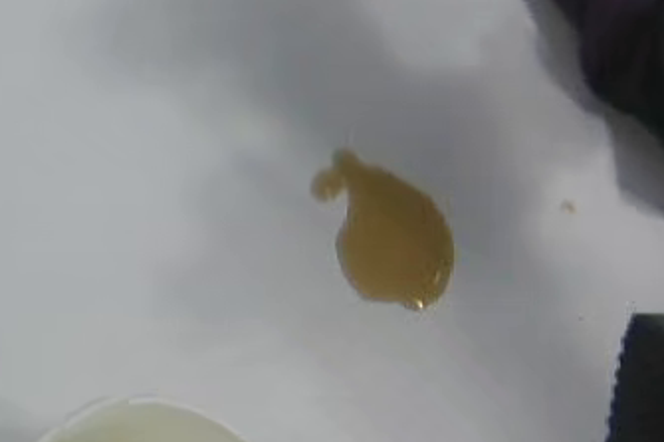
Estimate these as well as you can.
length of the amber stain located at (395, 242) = 6 centimetres.
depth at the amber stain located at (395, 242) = 35 centimetres.
